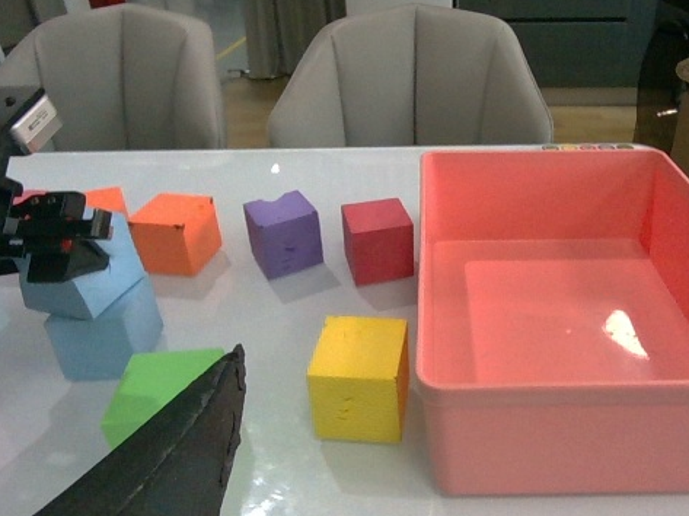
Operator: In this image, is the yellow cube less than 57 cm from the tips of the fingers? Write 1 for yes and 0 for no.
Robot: 1
